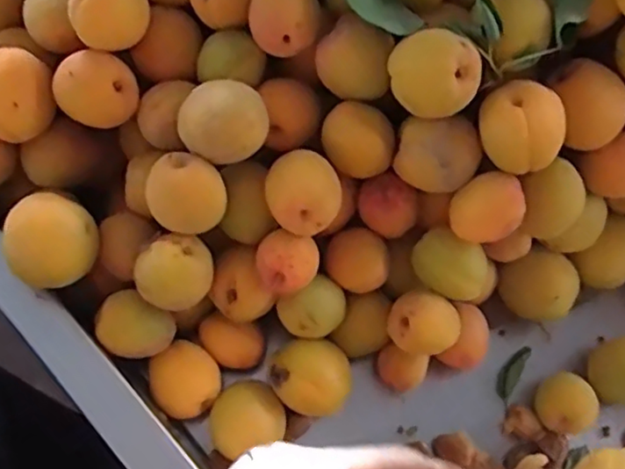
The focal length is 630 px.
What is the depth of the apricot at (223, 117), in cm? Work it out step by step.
Edge pixels: (176, 122), (269, 122)
Real span ≈ 4.4 cm
Span in the image = 269 - 176 = 93 px
Depth = focal length × real span / span in the image = 630 × 4.4 / 93 = 29.8 cm
